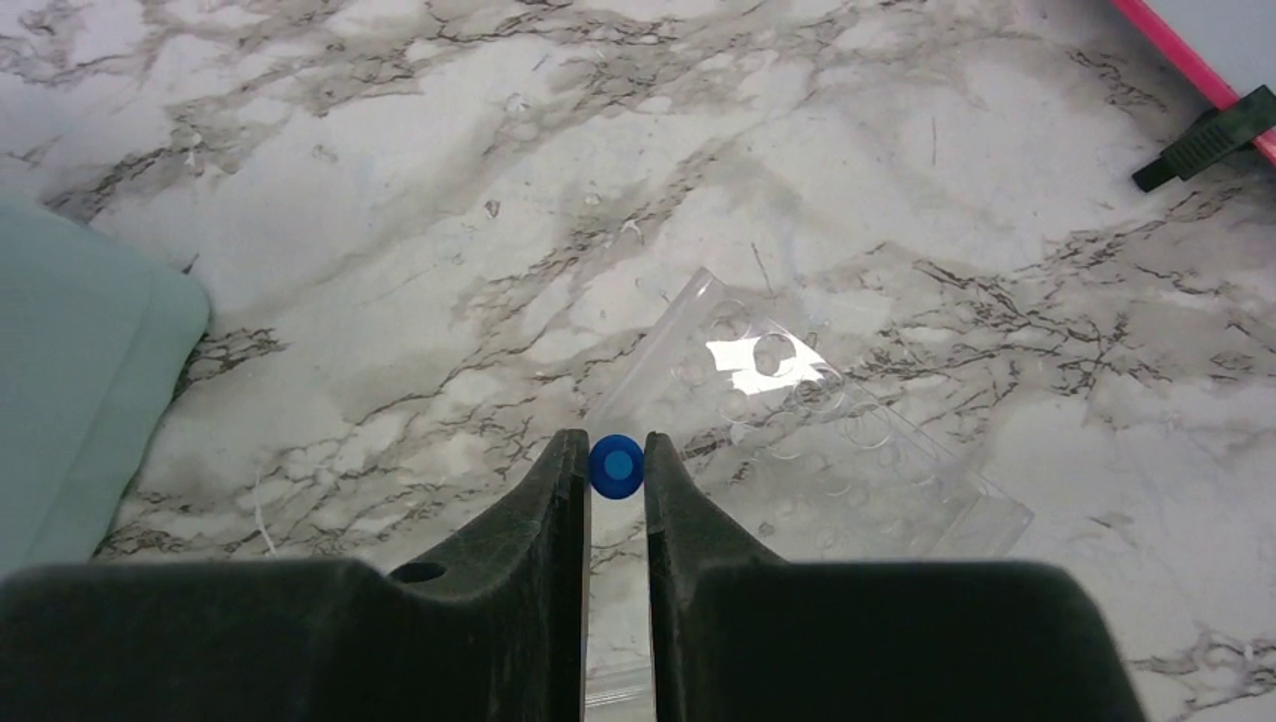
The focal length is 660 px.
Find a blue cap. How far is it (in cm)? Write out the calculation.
Position in the image: (617, 452)
Opposite edges: (616, 435), (616, 498)
Apparent size = 498 - 435 = 63 px
True size ≈ 1.3 cm
Distance from the camera = focal length · true size / apparent size = 660 · 1.3 / 63 = 13.6 cm
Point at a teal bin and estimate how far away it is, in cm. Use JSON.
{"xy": [104, 315], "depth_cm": 21.5}
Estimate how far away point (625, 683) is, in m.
0.242
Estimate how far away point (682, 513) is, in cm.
9.4
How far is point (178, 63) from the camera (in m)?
0.287
